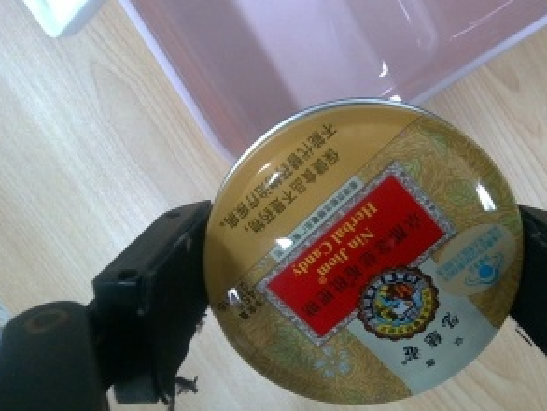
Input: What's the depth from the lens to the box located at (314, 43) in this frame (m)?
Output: 0.249 m
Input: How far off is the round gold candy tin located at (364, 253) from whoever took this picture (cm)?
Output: 8.0 cm
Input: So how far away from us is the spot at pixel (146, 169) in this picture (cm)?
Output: 25.6 cm
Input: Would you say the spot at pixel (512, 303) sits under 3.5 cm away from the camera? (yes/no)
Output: no
